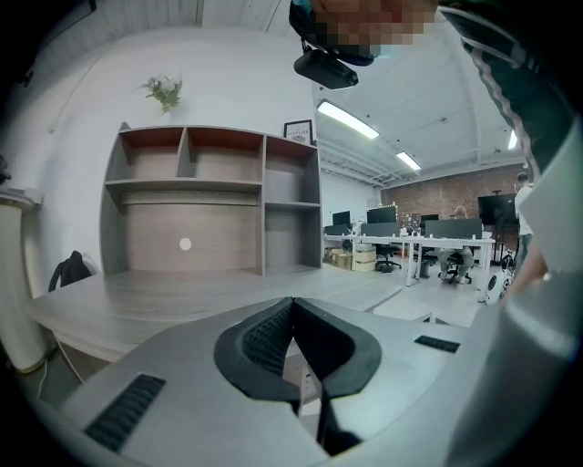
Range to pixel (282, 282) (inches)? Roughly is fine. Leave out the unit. 17
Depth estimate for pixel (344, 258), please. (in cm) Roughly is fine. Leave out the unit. 296
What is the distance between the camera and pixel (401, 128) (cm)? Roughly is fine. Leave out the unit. 198
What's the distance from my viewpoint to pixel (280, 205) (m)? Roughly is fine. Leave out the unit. 0.56
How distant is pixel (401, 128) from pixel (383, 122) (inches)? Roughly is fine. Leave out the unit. 19
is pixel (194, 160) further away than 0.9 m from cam no
